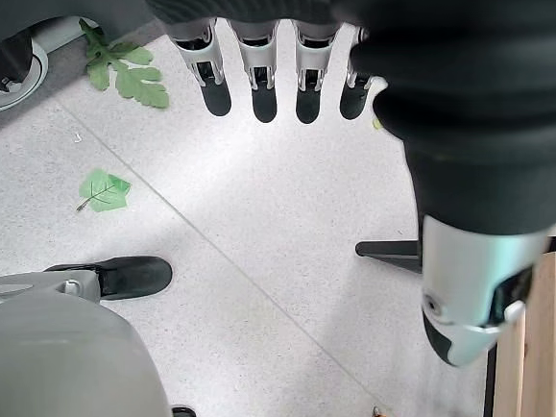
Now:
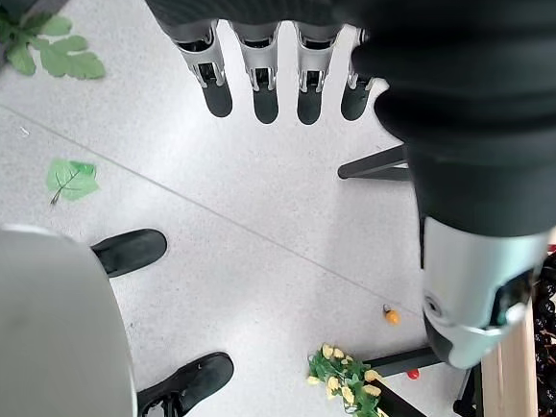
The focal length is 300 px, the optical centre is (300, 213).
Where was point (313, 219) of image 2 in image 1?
[322, 290]
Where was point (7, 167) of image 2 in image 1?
[47, 165]
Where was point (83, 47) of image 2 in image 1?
[156, 79]
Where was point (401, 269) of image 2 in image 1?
[401, 369]
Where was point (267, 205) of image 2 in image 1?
[280, 263]
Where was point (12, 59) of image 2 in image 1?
[90, 73]
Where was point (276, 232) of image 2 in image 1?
[281, 293]
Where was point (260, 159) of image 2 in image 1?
[285, 216]
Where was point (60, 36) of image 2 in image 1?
[140, 65]
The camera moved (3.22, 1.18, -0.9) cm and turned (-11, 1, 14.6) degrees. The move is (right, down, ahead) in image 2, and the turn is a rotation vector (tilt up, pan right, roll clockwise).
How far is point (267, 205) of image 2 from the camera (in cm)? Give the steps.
Match in image 1: (280, 263)
Lens distortion: small
Without the rotation = (280, 263) rotated by (11, -1, -14.6) degrees = (281, 210)
Parallax in x = 281 - 267 = 14 px
Pixels from centre = 281 - 300 = -19 px
Depth = (focal length * move right - pixels from centre * move ahead) / parallax = (300 * 3.22 - (-19) * (-0.9)) / 14 = (966 - 17.1) / 14 = 948.9 / 14 = 67.8 cm
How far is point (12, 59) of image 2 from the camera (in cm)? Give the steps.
Match in image 1: (90, 73)
Lens distortion: small
Without the rotation = (90, 73) rotated by (11, -1, -14.6) degrees = (21, 62)
Parallax in x = 21 - 12 = 9 px, too small to triangulate
Estimated depth ≈ 55.4 cm
